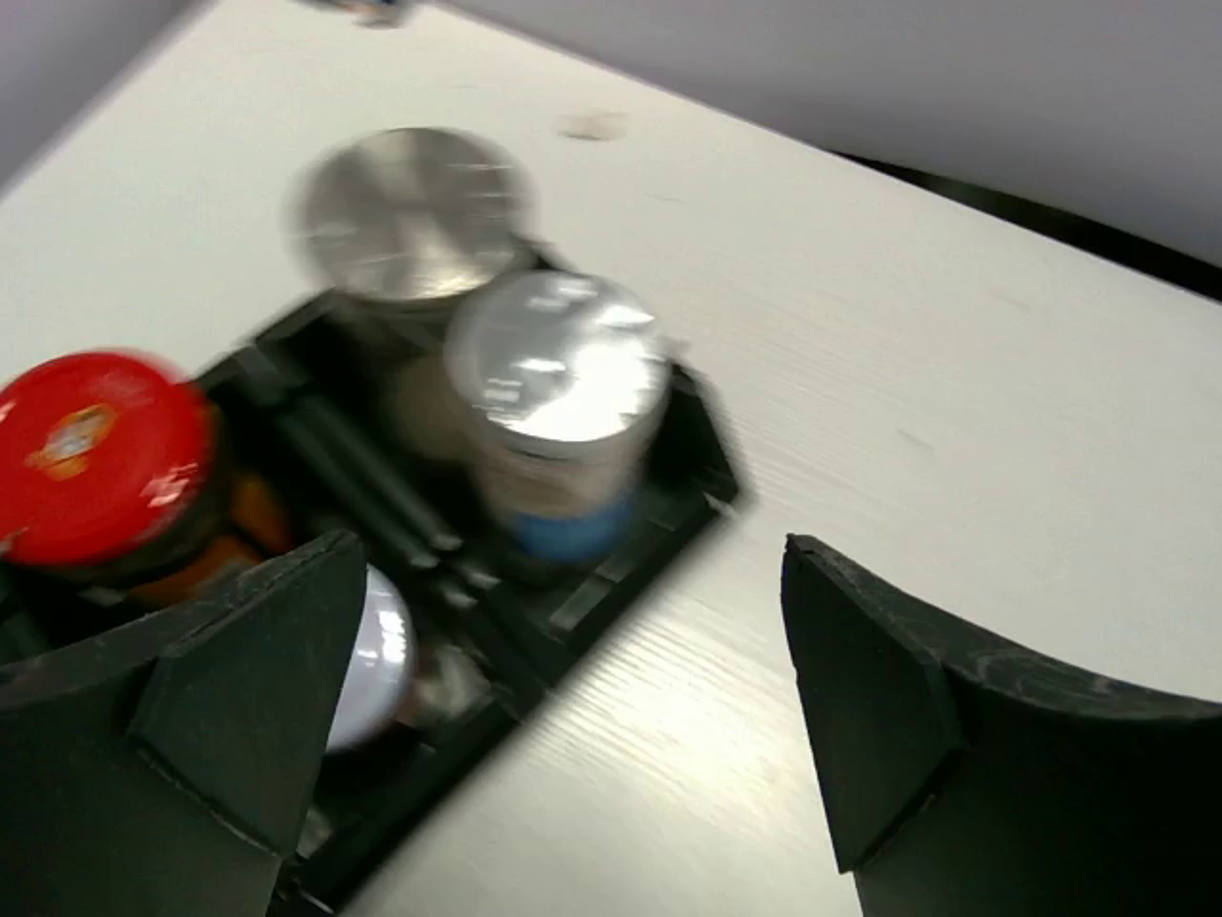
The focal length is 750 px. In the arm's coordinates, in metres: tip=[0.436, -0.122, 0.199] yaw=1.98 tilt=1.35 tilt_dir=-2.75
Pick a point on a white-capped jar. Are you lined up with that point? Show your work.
White-capped jar: at (558, 362)
Spot straight below the gripper: (546, 674)
Error right in the image ≈ -0.002 m
Error up in the image ≈ 0.065 m
Image right, in the arm's axes = (cos(yaw), sin(yaw)) = (cos(1.98), sin(1.98)) = (-0.398, 0.917)
Image up, in the arm's axes = (-sin(yaw), cos(yaw)) = (-0.917, -0.398)
Move = error right × image right + error up × image up = -0.002 × (-0.398, 0.917) + 0.065 × (-0.917, -0.398) = (-0.059, -0.028) m
Goal = tip + move = (0.436, -0.122) + (-0.059, -0.028) = (0.377, -0.150) m
Length of the move = √((-0.059)² + (-0.028)²) = 0.065 m
Lined up (within 0.02 m)? 0.065 ≥ 0.02, so no
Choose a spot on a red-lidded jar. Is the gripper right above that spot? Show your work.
Red-lidded jar: at (125, 495)
Spot straight below the gripper: (546, 674)
Error right in the image ≈ -0.116 m
Error up in the image ≈ 0.029 m
Image right, in the arm's axes = (cos(yaw), sin(yaw)) = (cos(1.98), sin(1.98)) = (-0.398, 0.917)
Image up, in the arm's axes = (-sin(yaw), cos(yaw)) = (-0.917, -0.398)
Move = error right × image right + error up × image up = -0.116 × (-0.398, 0.917) + 0.029 × (-0.917, -0.398) = (0.020, -0.118) m
Goal = tip + move = (0.436, -0.122) + (0.020, -0.118) = (0.456, -0.240) m
Length of the move = √(0.020² + (-0.118)²) = 0.120 m
Lined up (within 0.02 m)? 0.120 ≥ 0.02, so no
